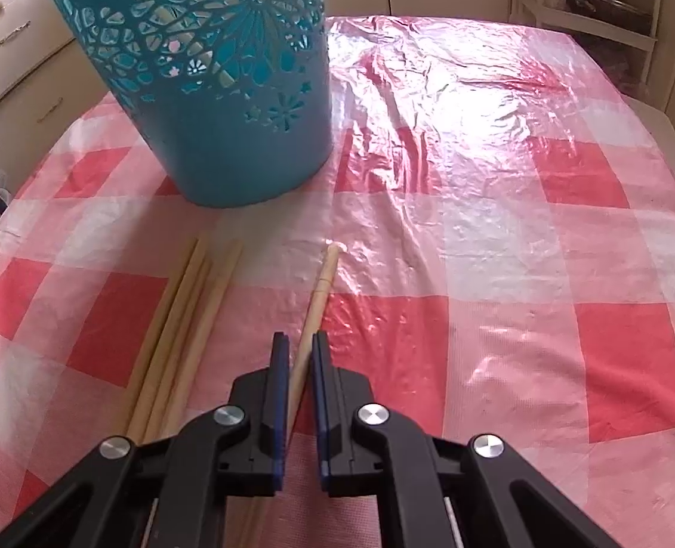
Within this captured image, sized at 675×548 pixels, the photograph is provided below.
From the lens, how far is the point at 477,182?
17.0 centimetres

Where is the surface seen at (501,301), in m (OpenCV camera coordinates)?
(0.064, 0.011, 0.133)

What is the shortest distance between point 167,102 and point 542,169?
0.607ft

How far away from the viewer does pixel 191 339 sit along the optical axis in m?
0.139

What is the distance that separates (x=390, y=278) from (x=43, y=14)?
1.411 meters

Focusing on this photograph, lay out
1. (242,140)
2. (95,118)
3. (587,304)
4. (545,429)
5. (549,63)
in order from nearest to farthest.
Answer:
(545,429), (587,304), (242,140), (549,63), (95,118)

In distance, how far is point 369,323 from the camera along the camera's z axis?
5.33 inches

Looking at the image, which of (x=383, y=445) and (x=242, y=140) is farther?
(x=242, y=140)

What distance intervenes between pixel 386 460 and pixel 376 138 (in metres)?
0.174

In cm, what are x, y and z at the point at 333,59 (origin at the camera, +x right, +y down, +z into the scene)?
(0.0, -17.7, 26.6)

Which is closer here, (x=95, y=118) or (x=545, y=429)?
(x=545, y=429)

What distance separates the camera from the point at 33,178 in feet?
0.777

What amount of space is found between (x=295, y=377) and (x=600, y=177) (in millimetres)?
188

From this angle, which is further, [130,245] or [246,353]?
[130,245]

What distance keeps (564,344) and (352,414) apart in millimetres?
89

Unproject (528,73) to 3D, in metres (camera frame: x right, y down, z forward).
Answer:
(0.155, -0.154, 0.229)

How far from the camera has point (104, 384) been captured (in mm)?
129

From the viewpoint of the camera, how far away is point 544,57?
0.799 ft

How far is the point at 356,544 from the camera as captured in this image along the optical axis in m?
0.089

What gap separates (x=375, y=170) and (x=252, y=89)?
0.078 meters

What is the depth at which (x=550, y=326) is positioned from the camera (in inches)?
4.83

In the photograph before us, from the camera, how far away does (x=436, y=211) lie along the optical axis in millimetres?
162

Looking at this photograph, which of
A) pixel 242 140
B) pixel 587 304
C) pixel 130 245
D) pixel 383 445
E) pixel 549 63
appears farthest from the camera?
pixel 549 63
